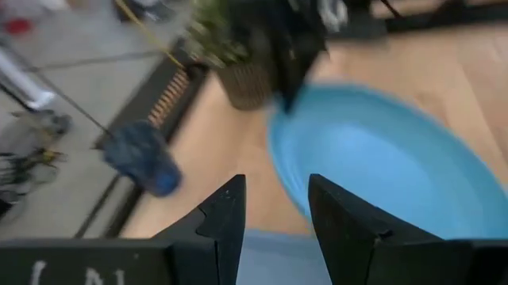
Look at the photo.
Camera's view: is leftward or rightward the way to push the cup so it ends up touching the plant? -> Rightward
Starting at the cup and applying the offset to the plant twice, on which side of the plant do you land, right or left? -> Right
